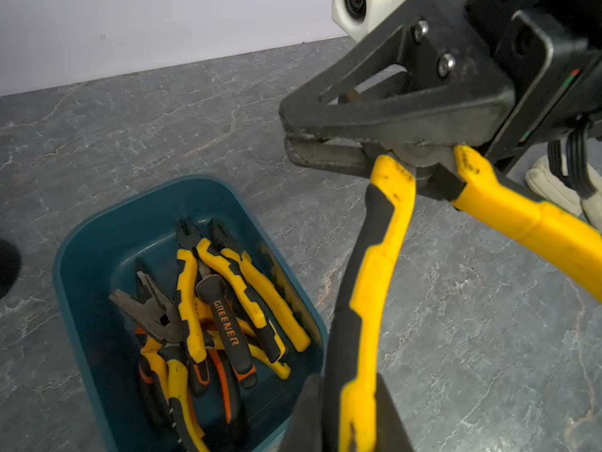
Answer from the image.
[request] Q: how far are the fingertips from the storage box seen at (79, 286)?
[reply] Around 27.5 cm to the storage box seen at (79, 286).
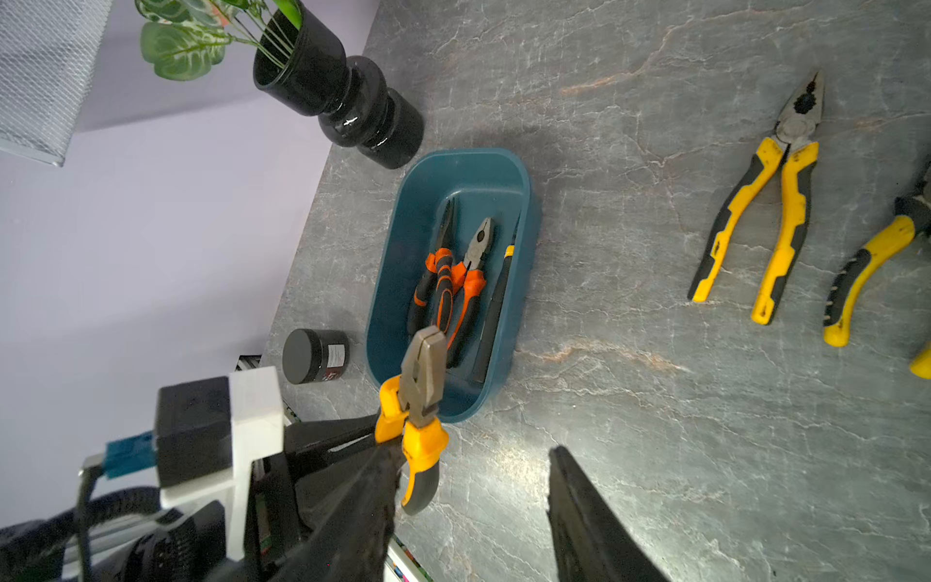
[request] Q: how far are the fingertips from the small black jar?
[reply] Around 39.3 cm to the small black jar.
